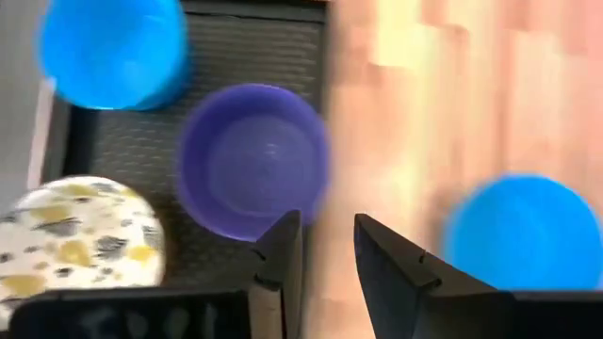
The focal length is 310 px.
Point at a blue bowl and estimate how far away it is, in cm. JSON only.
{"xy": [114, 57], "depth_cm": 28.2}
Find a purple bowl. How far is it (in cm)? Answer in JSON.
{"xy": [254, 154], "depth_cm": 27.6}
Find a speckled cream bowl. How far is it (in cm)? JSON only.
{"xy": [82, 239], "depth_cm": 25.3}
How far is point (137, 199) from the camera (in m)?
0.22
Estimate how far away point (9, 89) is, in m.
0.30
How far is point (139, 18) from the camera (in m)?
0.28
